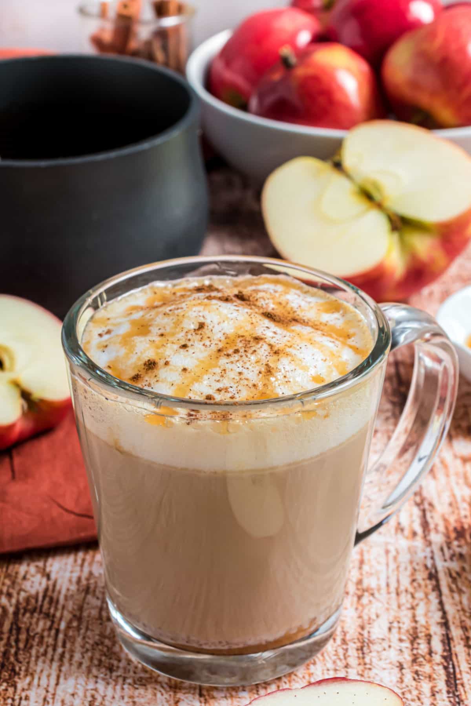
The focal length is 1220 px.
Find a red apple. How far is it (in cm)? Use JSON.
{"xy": [319, 89], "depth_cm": 57.6}
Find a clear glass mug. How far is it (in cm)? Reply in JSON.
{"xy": [246, 488], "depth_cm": 30.9}
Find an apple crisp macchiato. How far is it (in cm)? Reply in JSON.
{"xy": [220, 466], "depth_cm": 30.5}
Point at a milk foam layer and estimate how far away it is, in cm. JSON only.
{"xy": [236, 424], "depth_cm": 29.8}
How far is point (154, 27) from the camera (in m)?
0.639
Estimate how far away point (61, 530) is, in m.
0.392
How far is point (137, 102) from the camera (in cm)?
56.4
